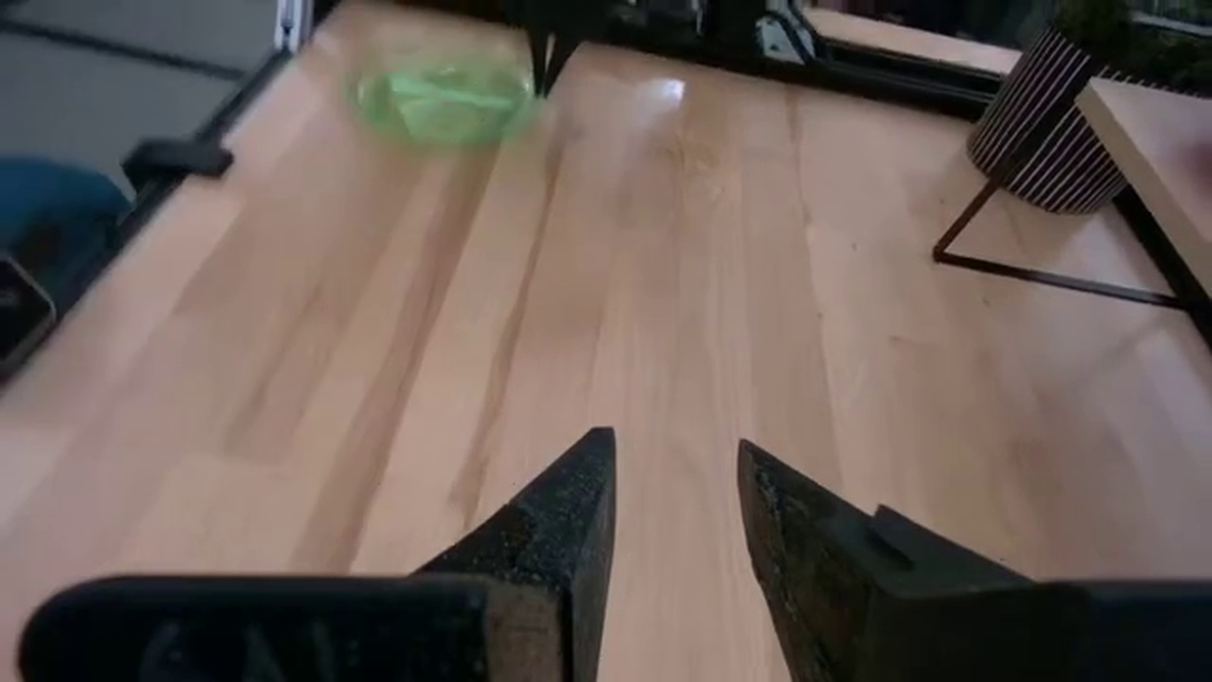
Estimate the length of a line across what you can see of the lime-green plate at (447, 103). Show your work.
Physical size ≈ 14.0 cm
Edges: (353, 101), (534, 101)
Size in pixels = 534 - 353 = 181 px
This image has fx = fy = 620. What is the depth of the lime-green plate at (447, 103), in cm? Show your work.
Depth = focal length · physical size / size in pixels = 620 · 14.0 / 181 = 48.0 cm
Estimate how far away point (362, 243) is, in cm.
37.9
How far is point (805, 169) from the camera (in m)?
0.498
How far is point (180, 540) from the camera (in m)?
0.260
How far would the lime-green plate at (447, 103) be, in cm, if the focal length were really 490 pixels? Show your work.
Depth = focal length · physical size / size in pixels = 490 · 14.0 / 181 = 37.9 cm
